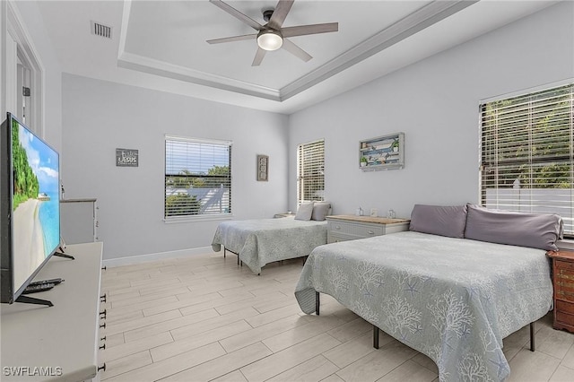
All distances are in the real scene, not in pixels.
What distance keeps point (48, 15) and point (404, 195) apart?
4.50 metres

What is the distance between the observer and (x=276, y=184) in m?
6.07

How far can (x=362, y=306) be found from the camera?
6.67 ft

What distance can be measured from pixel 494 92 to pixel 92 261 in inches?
155

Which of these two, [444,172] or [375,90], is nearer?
[444,172]

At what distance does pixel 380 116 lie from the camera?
165 inches

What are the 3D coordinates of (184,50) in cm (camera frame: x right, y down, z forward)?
(-137, -188, 363)

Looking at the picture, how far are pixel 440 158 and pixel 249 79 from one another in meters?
3.18

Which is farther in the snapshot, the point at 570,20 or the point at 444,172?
the point at 444,172

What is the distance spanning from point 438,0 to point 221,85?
324cm

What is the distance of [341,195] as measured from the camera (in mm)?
4895

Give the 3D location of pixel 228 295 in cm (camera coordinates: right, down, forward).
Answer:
(-67, 118, 307)

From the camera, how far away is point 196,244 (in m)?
5.04

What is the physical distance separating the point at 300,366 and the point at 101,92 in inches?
182

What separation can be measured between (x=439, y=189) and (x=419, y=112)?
108cm

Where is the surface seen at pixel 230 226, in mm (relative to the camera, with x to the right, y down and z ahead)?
(-913, 568, 4352)

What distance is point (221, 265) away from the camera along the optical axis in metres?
4.25

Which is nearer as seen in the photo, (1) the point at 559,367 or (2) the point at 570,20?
(1) the point at 559,367

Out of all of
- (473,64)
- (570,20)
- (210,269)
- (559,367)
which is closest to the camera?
(559,367)

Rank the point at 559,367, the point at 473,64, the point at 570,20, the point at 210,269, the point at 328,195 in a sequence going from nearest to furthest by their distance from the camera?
the point at 559,367 < the point at 570,20 < the point at 473,64 < the point at 210,269 < the point at 328,195

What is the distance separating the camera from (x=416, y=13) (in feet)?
9.52

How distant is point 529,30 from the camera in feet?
8.81

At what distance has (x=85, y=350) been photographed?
0.69 m
